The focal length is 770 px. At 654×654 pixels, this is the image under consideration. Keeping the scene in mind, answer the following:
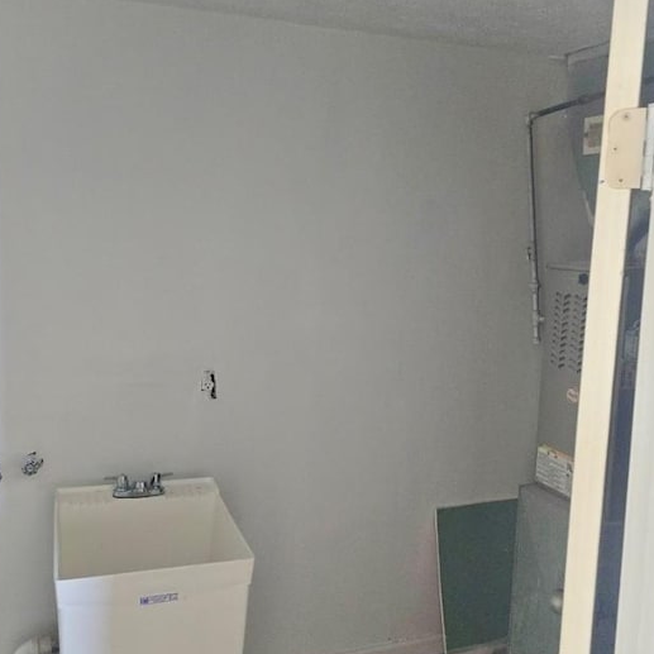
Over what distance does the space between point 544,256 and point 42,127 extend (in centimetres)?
149

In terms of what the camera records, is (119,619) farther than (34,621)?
No

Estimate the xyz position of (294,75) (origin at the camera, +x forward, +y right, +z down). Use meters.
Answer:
(2.06, -0.09, -0.67)

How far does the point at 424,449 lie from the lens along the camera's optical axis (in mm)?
2375

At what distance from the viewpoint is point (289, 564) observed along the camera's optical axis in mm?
2248

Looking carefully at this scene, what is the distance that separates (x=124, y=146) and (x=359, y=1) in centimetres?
67

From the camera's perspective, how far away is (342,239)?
85.6 inches

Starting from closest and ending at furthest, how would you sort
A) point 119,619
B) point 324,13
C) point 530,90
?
point 119,619
point 324,13
point 530,90

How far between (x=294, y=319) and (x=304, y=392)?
0.21 metres

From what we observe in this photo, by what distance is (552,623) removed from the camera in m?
2.14

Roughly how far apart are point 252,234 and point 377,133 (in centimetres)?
46

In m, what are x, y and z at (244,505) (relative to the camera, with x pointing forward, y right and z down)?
(2.17, -0.23, 0.51)

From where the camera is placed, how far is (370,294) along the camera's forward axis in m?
2.23

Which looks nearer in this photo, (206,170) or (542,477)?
(206,170)

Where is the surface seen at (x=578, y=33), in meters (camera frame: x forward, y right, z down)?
(2.05, 0.66, -0.77)

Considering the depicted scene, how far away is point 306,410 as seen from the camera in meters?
2.20

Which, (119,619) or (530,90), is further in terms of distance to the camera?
(530,90)

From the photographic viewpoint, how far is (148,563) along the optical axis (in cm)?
203

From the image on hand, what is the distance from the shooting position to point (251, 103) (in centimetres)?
202

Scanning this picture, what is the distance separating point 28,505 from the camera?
1935 mm

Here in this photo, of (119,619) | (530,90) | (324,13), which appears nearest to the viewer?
(119,619)

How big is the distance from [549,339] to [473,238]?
400 mm

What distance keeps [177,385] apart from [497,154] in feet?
3.82
